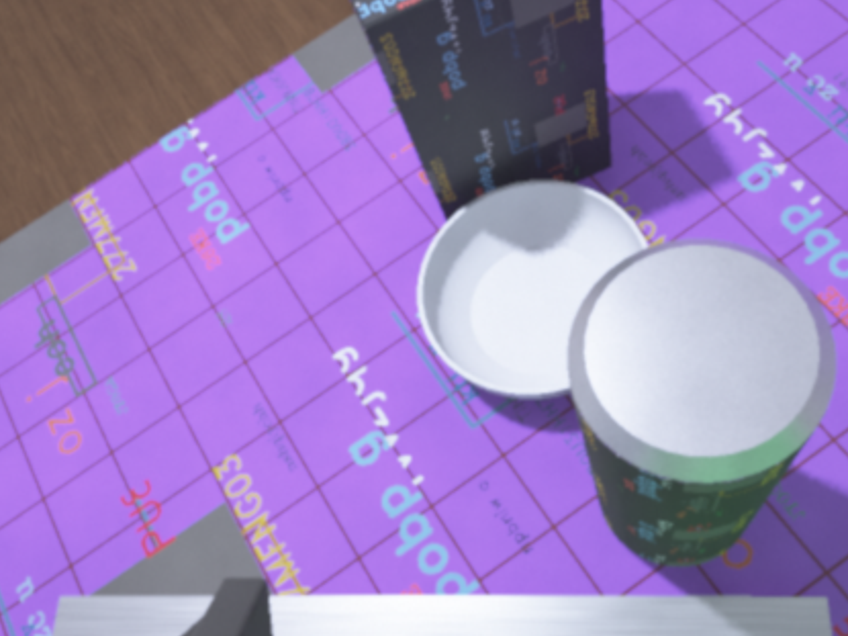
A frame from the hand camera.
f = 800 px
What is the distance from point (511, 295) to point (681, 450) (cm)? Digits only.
17.0

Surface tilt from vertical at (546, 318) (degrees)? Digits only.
90

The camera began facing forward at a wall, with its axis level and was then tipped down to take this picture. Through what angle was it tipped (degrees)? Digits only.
61

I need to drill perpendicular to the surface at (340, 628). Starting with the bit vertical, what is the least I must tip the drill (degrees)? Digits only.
0

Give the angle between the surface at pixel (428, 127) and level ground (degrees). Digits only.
90

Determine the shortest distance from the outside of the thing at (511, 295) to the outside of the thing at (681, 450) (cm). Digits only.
1.6

